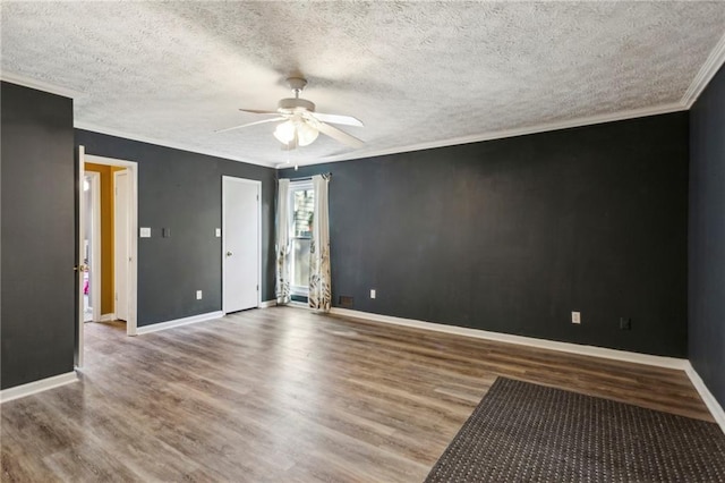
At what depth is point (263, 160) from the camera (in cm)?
598

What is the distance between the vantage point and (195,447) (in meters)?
2.17

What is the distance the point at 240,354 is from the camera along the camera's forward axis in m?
3.81

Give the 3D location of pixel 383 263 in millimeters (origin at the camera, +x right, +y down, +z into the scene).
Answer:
(308, 325, 5277)

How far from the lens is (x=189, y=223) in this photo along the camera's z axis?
16.8 feet

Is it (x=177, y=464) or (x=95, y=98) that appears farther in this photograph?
(x=95, y=98)

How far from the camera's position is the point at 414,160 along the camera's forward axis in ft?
16.4

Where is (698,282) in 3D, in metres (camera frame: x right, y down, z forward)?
(2.82, 0.35, 3.01)

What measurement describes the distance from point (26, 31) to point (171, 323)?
368cm

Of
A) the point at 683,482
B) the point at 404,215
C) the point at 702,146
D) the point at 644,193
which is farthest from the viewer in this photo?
the point at 404,215

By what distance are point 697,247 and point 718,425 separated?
1.44m

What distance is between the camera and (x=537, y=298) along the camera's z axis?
162 inches

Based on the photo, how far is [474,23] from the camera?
2045 millimetres

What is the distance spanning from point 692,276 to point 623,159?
1263 mm

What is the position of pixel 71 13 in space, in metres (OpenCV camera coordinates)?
(-1.59, -1.25, 1.97)

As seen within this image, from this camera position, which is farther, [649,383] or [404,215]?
[404,215]

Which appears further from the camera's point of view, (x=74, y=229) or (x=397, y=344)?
(x=397, y=344)

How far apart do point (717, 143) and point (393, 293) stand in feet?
12.0

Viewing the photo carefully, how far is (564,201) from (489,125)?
1.18 meters

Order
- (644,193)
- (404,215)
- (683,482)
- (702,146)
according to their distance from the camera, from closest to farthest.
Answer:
(683,482) < (702,146) < (644,193) < (404,215)

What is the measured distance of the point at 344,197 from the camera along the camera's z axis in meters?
5.70

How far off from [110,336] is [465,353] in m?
4.29

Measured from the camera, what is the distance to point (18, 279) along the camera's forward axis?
286 centimetres
